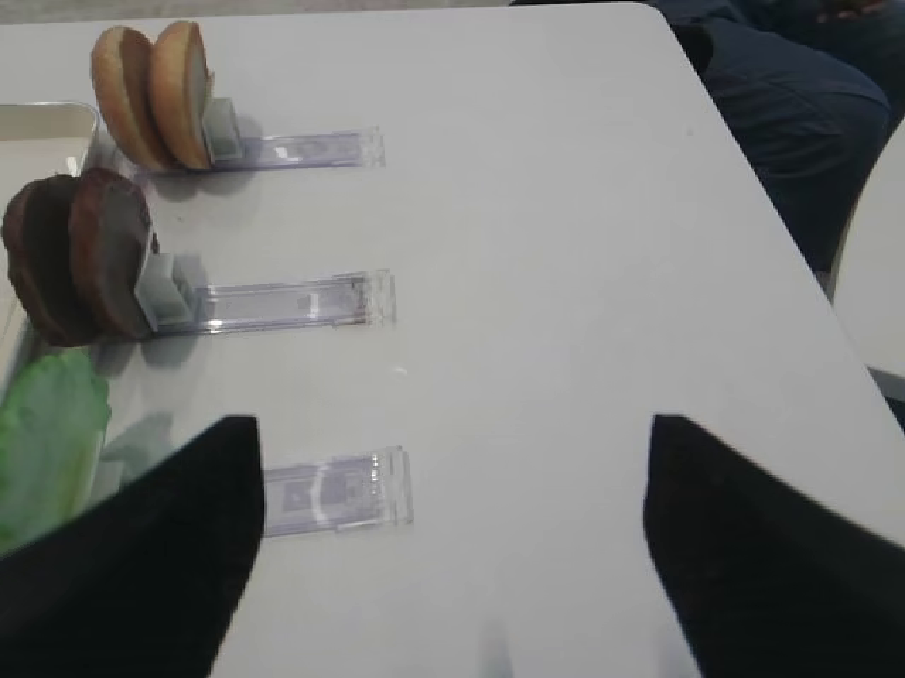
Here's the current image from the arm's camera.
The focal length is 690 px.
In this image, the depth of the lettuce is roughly 28 cm.
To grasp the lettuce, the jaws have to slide left.
